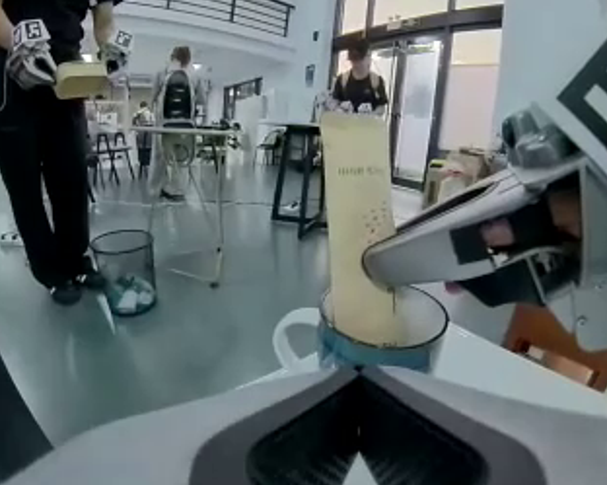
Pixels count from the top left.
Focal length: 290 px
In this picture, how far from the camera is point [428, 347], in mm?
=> approximately 142 mm
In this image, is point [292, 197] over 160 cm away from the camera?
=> yep
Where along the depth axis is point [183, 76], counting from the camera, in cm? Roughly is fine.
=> approximately 230 cm
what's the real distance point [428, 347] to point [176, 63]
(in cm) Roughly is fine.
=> approximately 299 cm
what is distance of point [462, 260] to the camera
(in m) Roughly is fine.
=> approximately 0.13 m
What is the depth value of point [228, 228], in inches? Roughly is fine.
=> approximately 79 in
